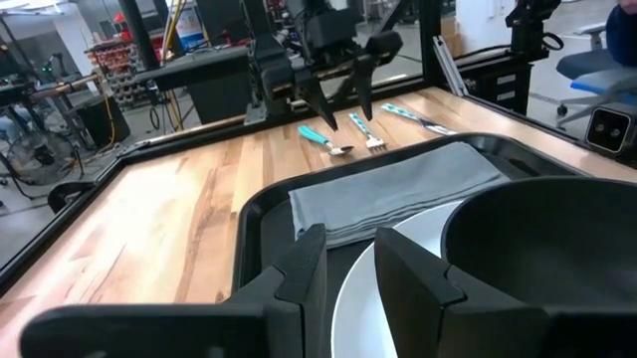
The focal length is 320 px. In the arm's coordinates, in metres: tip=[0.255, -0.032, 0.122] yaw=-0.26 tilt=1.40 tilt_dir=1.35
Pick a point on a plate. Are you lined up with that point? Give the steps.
Plate: at (361, 334)
Going straight down, the gripper lands: below the picture
Error right in the picture ≈ -0.010 m
Error up in the picture ≈ 0.054 m
Picture right, in the arm's axes = (cos(yaw), sin(yaw)) = (cos(-0.26), sin(-0.26)) = (0.966, -0.257)
Picture up, in the arm's axes = (-sin(yaw), cos(yaw)) = (0.257, 0.966)
Move = error right * picture right + error up * picture up = -0.010 * (0.966, -0.257) + 0.054 * (0.257, 0.966) = (0.004, 0.055) m
New position = tip + move = (0.255, -0.032) + (0.004, 0.055) = (0.259, 0.023) m
Distance to move = sqrt(0.004^2 + 0.055^2) = 0.055 m
Lined up (within 0.02 m)? 0.055 >= 0.02, so no
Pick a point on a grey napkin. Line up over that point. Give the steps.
Grey napkin: at (356, 203)
Going straight down, the gripper lands: below the picture
Error right in the picture ≈ 0.000 m
Error up in the picture ≈ 0.228 m
Picture right, in the arm's axes = (cos(yaw), sin(yaw)) = (cos(-0.26), sin(-0.26)) = (0.966, -0.257)
Picture up, in the arm's axes = (-sin(yaw), cos(yaw)) = (0.257, 0.966)
Move = error right * picture right + error up * picture up = 0.000 * (0.966, -0.257) + 0.228 * (0.257, 0.966) = (0.059, 0.220) m
New position = tip + move = (0.255, -0.032) + (0.059, 0.220) = (0.314, 0.188) m
Distance to move = sqrt(0.059^2 + 0.220^2) = 0.228 m
Lined up before moving (within 0.02 m)? 0.228 >= 0.02, so no
